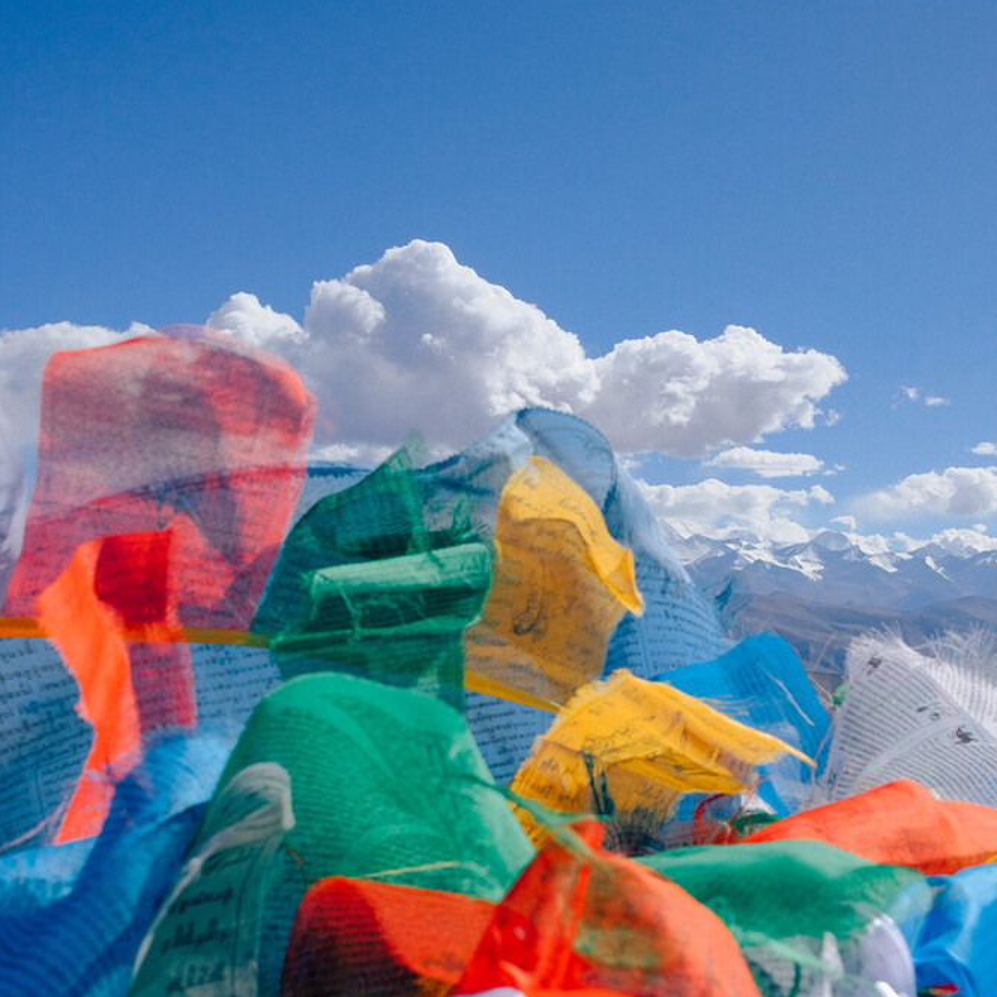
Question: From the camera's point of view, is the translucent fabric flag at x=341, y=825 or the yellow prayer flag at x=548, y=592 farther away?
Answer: yellow prayer flag

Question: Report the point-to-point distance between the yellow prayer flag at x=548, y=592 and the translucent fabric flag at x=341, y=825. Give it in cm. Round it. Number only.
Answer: 31

